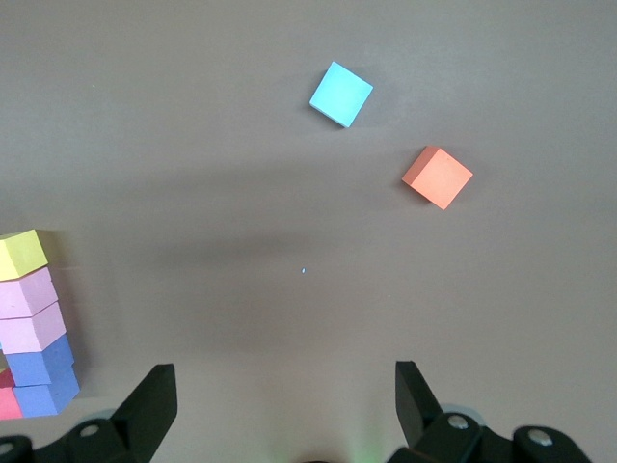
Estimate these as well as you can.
Find the orange cube. Give the pixel, then the depth in m. Don't guess: give 'unknown' if it isn't shown.
Answer: (438, 177), 0.50 metres
Has the point at (546, 209) got more than 0.3 metres of space between it and the camera?
Answer: yep
The point at (94, 29) from the point at (501, 297), distance? Round it.
Answer: 0.73 metres
